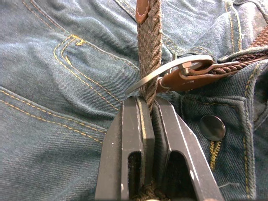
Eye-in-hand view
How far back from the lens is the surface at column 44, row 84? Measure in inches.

approximately 4.9 inches

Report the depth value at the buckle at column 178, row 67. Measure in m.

approximately 0.078 meters

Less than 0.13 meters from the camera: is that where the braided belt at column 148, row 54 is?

yes

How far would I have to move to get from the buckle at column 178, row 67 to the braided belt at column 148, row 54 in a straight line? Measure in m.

approximately 0.016 meters

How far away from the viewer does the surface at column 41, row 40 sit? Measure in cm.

approximately 15.5 centimeters

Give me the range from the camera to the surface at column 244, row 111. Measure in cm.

approximately 8.1 centimeters

